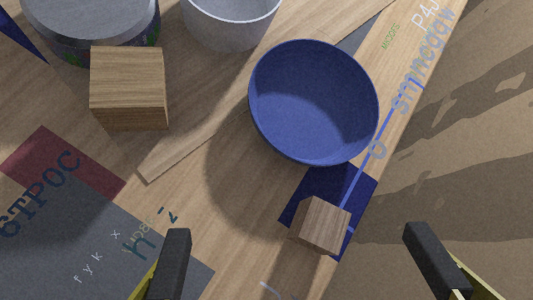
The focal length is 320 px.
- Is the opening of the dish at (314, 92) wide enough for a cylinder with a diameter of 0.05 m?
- yes
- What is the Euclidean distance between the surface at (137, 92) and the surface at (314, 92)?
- roughly 0.14 m
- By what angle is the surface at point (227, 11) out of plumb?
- roughly 90°
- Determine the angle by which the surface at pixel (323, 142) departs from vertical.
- roughly 90°
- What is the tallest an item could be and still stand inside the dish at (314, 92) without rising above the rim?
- roughly 0.02 m
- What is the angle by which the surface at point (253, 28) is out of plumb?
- roughly 5°
